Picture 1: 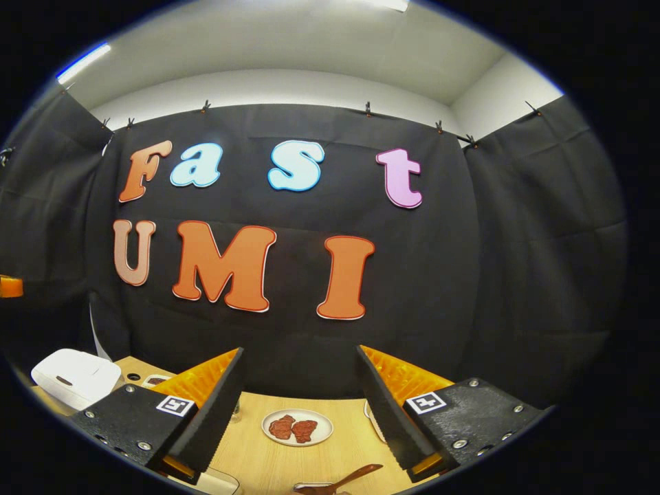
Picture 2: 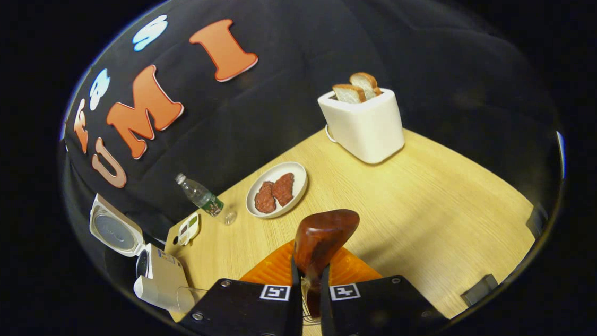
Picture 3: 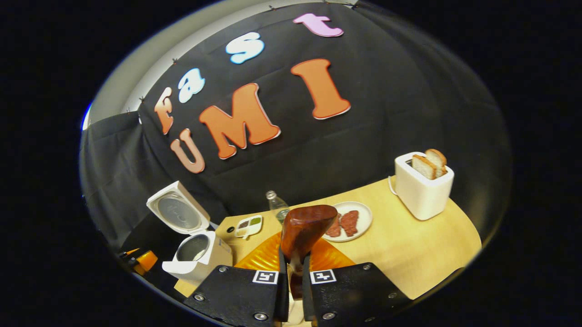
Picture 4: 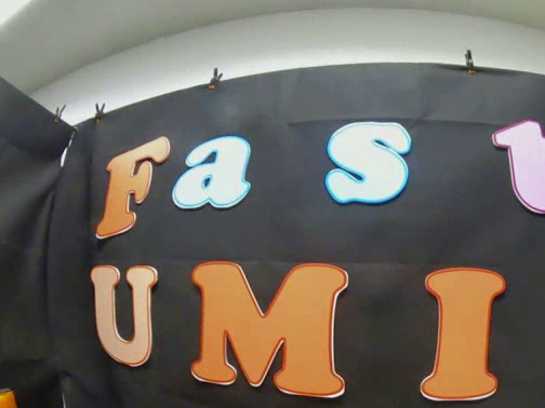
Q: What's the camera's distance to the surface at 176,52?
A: 1.306 m
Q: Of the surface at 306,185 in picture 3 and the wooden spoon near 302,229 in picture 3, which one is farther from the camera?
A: The surface at 306,185 in picture 3
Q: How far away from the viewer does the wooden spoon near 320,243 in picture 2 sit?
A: 0.081 m
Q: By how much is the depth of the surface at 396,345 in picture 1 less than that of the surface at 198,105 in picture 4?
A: 0.315 m
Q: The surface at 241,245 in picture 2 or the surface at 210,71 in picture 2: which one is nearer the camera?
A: The surface at 241,245 in picture 2
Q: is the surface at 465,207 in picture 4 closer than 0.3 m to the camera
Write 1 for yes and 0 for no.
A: 0
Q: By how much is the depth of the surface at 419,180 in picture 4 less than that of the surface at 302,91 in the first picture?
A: 0.147 m
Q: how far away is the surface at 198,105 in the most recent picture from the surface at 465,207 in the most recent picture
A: 0.807 m
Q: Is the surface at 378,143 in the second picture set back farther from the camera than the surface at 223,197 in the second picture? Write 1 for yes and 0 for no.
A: 0
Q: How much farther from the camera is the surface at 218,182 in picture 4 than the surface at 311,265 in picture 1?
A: 0.166 m
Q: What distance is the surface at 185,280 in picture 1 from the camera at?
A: 0.612 m
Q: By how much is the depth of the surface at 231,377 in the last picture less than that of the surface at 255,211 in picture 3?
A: 0.168 m
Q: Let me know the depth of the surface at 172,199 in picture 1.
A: 0.633 m
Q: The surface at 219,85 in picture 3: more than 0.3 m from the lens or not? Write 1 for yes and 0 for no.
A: 1
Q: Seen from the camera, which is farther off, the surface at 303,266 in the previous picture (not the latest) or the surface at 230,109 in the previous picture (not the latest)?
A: The surface at 230,109 in the previous picture (not the latest)
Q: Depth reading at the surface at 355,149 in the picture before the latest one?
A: 0.594 m
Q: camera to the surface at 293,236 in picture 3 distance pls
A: 0.081 m
